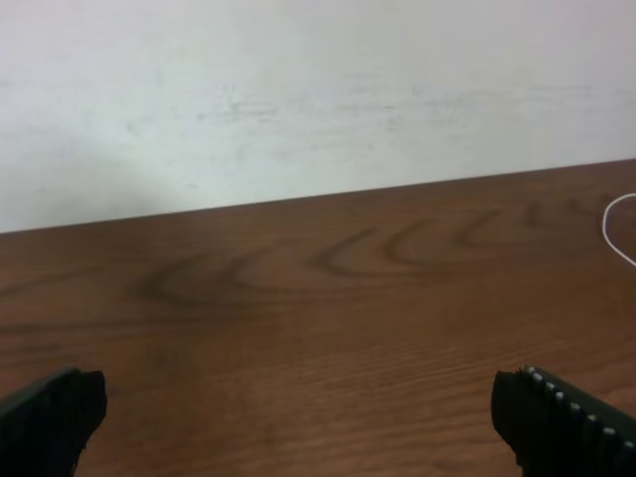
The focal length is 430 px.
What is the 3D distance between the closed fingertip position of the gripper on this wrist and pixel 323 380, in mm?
360

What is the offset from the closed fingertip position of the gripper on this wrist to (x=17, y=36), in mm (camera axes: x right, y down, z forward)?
(-226, -189, 224)

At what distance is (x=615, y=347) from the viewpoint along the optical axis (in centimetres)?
53.0

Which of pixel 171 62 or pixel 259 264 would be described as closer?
pixel 171 62

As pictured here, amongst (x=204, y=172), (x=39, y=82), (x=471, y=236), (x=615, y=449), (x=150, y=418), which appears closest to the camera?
(x=615, y=449)

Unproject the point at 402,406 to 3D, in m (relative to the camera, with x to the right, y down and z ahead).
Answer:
(0.084, 0.169, 0.437)

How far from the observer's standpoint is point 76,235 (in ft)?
1.583

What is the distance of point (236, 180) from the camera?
1.698ft

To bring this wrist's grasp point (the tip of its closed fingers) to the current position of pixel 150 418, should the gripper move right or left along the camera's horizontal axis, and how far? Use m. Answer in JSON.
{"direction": "left", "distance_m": 0.148}

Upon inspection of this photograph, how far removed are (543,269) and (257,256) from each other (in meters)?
0.381

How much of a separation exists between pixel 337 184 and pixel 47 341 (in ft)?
1.251

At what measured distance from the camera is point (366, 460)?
40.0 centimetres

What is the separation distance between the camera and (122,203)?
0.488m

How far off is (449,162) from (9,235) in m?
0.565

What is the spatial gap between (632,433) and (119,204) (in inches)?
20.02

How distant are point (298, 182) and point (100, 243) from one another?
249 millimetres

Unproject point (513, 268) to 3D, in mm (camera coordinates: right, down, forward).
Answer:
(257, 39, 576)

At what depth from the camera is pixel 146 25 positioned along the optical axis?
0.343 metres

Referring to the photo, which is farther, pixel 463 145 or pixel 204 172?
pixel 463 145

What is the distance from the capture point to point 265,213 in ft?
1.815

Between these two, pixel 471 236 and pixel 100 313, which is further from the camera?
pixel 471 236

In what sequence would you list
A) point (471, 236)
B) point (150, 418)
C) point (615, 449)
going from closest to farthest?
point (615, 449)
point (150, 418)
point (471, 236)

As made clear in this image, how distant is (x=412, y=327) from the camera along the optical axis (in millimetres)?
493

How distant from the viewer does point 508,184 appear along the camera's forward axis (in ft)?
2.221

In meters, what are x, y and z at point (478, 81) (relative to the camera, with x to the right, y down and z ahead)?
(0.188, -0.184, 0.511)

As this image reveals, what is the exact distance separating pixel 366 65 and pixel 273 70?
9.8cm

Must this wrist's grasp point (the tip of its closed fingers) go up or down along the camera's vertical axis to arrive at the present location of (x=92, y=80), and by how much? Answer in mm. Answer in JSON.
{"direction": "up", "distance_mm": 171}
